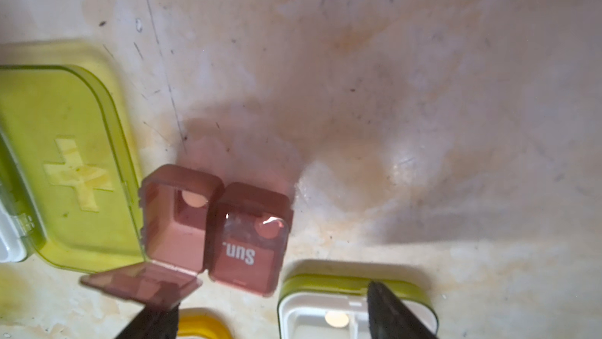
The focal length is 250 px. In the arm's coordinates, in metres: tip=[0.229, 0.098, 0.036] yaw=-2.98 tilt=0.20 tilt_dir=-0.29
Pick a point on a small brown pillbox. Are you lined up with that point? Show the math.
Small brown pillbox: pixel (250, 249)
Spot straight below the gripper: (274, 289)
Offset right in the picture ≈ -0.009 m
Offset up in the picture ≈ 0.019 m
Picture right, in the arm's axes = (cos(yaw), sin(yaw)) = (cos(-2.98), sin(-2.98)) = (-0.987, -0.161)
Picture up, in the arm's axes = (-sin(yaw), cos(yaw)) = (0.161, -0.987)
Move = offset right × picture right + offset up × picture up = -0.009 × (-0.987, -0.161) + 0.019 × (0.161, -0.987) = (0.012, -0.017) m
Target = tip + move = (0.229, 0.098) + (0.012, -0.017) = (0.241, 0.081) m
Distance to move = √(0.012² + (-0.017)²) = 0.021 m
Lined up (within 0.02 m)? 0.021 ≥ 0.02, so no
